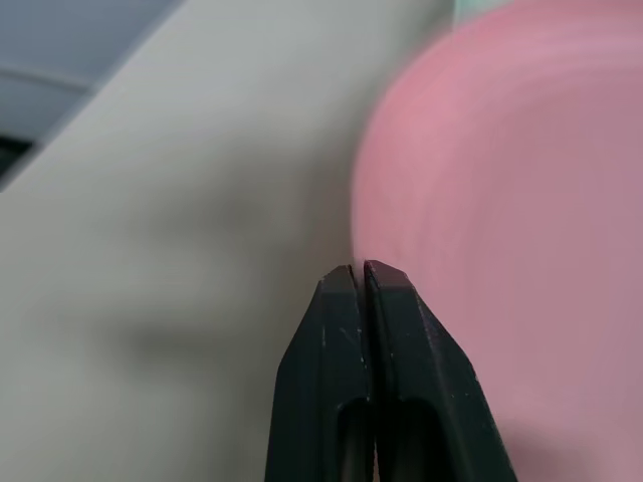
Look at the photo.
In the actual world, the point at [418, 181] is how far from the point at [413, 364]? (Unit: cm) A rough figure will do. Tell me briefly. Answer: The actual distance between the point at [418, 181] and the point at [413, 364] is close to 8cm.
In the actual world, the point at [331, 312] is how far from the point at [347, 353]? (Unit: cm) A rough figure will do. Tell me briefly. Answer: The actual distance between the point at [331, 312] and the point at [347, 353] is close to 1cm.
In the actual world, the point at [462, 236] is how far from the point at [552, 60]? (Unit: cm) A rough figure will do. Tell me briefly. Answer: The actual distance between the point at [462, 236] and the point at [552, 60] is close to 8cm.
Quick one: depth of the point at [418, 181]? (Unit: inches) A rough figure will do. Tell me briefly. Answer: Along the camera's viewing axis, the point at [418, 181] is 5in out.
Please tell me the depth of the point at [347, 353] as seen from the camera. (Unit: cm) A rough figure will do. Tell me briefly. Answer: In this image, the depth of the point at [347, 353] is roughly 6cm.
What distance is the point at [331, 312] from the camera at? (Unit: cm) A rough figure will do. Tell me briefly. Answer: In this image, the depth of the point at [331, 312] is roughly 7cm.
